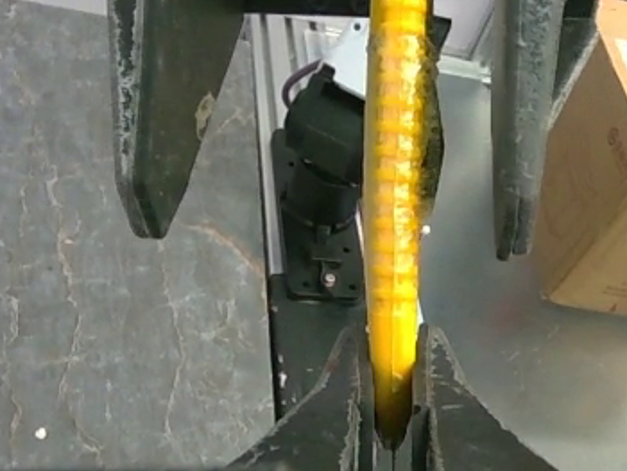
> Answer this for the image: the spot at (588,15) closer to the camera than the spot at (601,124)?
Yes.
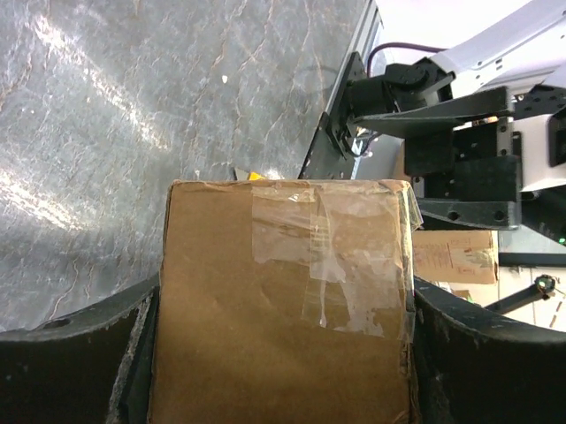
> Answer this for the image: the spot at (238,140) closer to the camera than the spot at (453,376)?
No.
